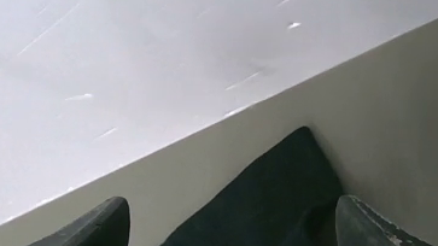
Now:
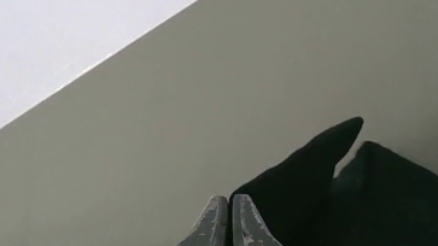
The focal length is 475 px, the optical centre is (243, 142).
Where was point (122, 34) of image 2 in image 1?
[84, 171]
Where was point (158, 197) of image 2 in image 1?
out of view
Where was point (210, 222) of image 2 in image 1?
on the gripper
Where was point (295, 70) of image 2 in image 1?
out of view
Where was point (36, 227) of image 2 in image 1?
out of view
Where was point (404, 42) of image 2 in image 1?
out of view
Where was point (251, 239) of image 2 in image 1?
on the gripper
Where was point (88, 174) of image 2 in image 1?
out of view
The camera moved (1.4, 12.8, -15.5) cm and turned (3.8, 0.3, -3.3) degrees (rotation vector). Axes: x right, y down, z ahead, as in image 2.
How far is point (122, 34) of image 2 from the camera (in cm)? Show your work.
Same point in image 1: (84, 171)
Lens distortion: small
With the camera's turn undone = (84, 171) rotated by (-3.8, -0.3, 3.3) degrees = (78, 193)
Shift in y = 193 - 34 = 159 px
Pixels from centre = 193 - 142 = 51 px
Depth = (focal length * move down - pixels from centre * move ahead) / shift = (475 * 12.8 - 51 * (-15.5)) / 159 = (6080 - (-790.5)) / 159 = 6870.5 / 159 = 43.2 cm
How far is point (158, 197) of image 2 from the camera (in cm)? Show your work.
Same point in image 1: out of view, so can't triangulate
Depth by eye ~ 35.8 cm
